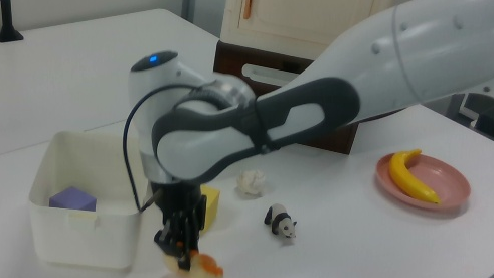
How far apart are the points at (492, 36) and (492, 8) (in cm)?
2.7
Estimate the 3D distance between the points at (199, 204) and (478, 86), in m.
0.479
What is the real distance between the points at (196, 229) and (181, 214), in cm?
5.5
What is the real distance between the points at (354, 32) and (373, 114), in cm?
9.0
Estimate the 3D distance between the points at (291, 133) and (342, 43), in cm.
11.1
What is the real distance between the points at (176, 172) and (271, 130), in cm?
13.0
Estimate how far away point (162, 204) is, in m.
0.911
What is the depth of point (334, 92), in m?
0.639
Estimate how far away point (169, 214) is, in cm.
91.3
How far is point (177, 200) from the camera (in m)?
0.898
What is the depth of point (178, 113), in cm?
72.7
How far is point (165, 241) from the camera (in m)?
0.909
